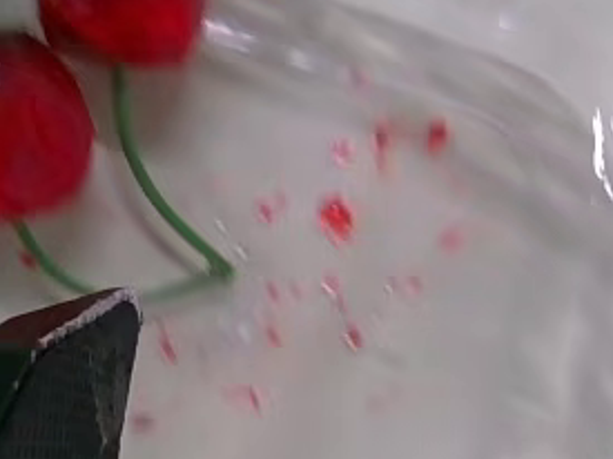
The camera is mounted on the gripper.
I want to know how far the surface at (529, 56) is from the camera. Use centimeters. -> 16.3 cm.
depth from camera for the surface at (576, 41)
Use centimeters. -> 16.4 cm.
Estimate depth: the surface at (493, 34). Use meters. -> 0.163 m.
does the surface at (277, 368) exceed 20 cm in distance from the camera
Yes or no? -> No.
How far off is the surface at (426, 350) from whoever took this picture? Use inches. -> 6.1 in.
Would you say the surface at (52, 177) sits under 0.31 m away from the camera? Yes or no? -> Yes.
